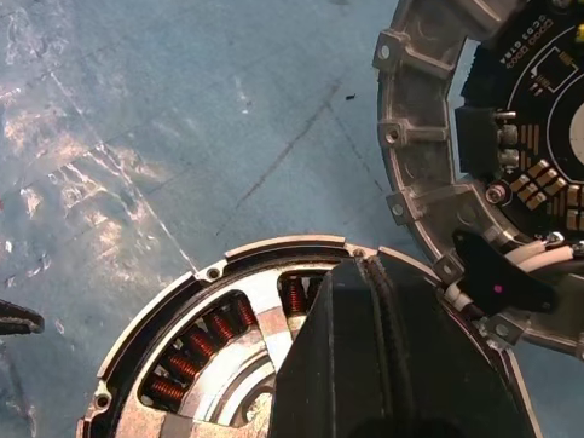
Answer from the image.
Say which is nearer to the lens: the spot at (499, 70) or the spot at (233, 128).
The spot at (499, 70)
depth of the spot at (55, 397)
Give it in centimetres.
Around 12.6 cm
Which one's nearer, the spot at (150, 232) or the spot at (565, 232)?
The spot at (565, 232)
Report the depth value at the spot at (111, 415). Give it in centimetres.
Around 9.8 cm
